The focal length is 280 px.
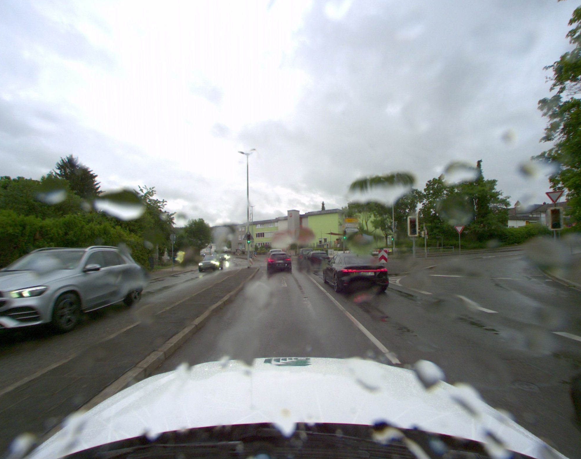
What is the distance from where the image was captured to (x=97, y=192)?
2306 inches

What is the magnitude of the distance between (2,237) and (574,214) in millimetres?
32947

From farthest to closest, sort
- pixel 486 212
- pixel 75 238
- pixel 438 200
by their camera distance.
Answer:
1. pixel 486 212
2. pixel 438 200
3. pixel 75 238

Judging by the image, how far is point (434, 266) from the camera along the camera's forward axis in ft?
64.2

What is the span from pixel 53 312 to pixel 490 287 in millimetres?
13226

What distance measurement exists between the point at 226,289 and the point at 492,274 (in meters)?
13.4

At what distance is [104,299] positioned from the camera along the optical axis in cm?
681

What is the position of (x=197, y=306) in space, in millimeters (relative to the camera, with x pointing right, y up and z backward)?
(-2341, -1903, -6896)

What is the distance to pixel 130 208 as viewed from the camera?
24309mm

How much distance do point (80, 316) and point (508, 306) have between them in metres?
10.1

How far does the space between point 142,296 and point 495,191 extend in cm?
5550

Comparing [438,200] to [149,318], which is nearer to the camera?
[149,318]

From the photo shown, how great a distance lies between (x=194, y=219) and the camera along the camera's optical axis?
56525 mm

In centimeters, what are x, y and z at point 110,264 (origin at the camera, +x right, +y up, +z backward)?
(-456, -87, -699)

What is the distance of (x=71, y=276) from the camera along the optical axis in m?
5.80

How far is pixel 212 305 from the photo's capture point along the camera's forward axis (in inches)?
278

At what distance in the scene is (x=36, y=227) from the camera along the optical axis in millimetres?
12121

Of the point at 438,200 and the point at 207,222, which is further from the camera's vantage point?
the point at 207,222

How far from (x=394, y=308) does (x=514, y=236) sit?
192ft

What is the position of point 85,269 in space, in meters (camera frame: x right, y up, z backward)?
(-4.78, -0.91, -6.42)

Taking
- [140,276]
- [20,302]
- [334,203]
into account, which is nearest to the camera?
[20,302]

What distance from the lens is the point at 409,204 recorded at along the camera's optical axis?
171 feet

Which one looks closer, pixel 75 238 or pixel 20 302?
pixel 20 302
